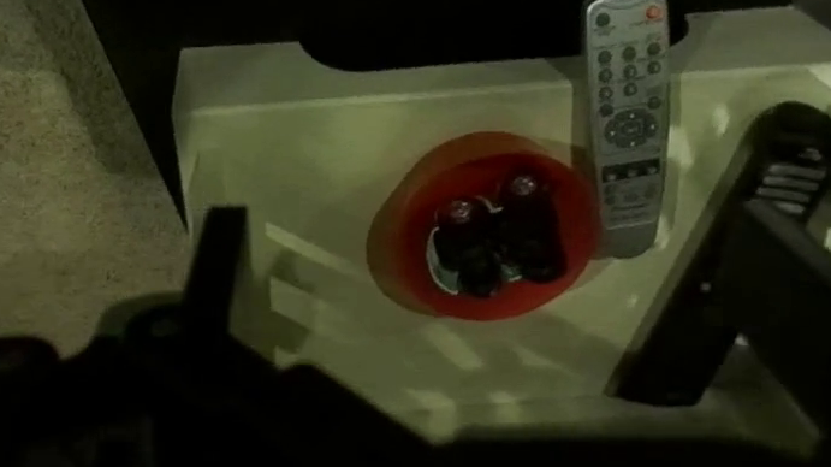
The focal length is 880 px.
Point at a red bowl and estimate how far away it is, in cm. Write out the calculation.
Pixel: (570, 210)
Opposite edges: (433, 313), (543, 148)
Size in the image = √((543 − 433)² + (313 − 148)²) = 198 px
Real size ≈ 12.1 cm
Depth = focal length × real size / size in the image = 880 × 12.1 / 198 = 53.8 cm
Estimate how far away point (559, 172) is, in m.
0.502
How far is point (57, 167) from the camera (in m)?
1.093
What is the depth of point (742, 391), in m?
0.621
